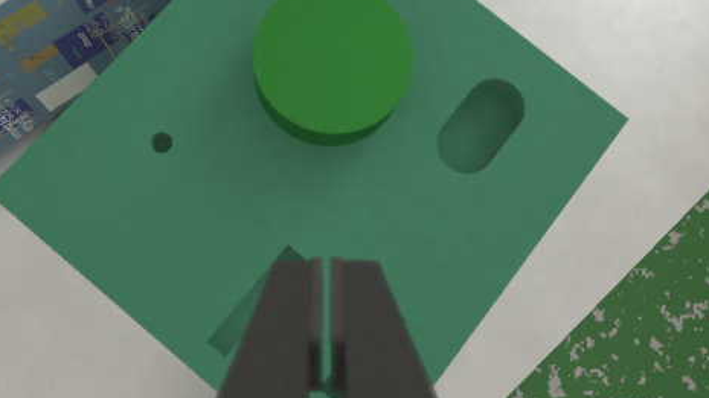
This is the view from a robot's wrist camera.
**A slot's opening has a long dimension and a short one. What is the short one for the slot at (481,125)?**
0.8 inches

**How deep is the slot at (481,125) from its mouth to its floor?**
0.5 inches

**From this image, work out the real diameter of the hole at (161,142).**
0.3 inches

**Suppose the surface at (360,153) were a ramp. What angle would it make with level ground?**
0 deg

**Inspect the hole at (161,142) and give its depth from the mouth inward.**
0.3 inches

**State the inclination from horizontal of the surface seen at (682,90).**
0 deg

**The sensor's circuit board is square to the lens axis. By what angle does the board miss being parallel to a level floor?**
11 deg

